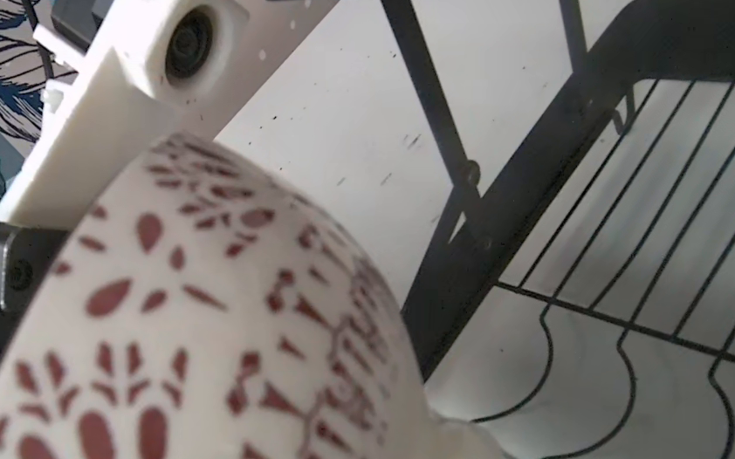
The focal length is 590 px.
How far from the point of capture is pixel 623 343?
301mm

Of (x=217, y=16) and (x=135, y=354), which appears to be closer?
(x=135, y=354)

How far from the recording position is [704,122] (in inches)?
14.47

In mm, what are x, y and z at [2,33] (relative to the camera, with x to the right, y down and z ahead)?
(-342, -176, 514)

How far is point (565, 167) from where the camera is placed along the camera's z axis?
37.2 centimetres

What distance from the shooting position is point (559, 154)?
365 millimetres

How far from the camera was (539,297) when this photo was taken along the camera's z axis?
33.2 cm

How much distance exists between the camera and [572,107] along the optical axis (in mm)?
361

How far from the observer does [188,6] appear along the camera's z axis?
0.506ft

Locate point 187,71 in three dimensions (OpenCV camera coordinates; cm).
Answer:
(-5.1, -4.1, 16.4)

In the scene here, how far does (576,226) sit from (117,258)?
0.321 meters

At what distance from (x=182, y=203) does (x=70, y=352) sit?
2.2 centimetres

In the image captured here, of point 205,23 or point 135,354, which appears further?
point 205,23

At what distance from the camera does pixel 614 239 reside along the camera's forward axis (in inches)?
13.42

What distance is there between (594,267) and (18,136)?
516mm

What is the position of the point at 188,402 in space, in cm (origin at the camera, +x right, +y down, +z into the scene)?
(-1.8, 1.7, 5.7)

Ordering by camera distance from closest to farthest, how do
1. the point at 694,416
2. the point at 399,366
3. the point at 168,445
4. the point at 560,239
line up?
the point at 168,445 < the point at 399,366 < the point at 694,416 < the point at 560,239

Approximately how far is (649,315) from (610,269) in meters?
0.031

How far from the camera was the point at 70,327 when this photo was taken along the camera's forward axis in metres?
0.055

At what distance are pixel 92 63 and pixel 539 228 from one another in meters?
0.271

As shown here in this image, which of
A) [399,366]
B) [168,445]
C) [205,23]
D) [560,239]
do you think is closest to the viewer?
[168,445]

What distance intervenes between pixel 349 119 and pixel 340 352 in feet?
1.608
